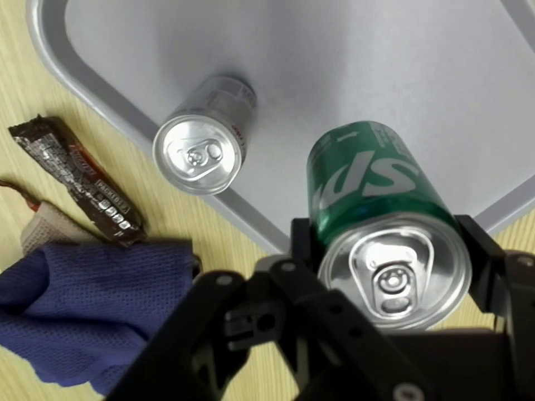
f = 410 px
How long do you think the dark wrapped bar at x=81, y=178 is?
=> 0.132 m
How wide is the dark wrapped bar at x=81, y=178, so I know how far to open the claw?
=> 0.033 m
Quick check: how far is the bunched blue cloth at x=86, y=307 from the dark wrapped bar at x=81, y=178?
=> 0.117 m
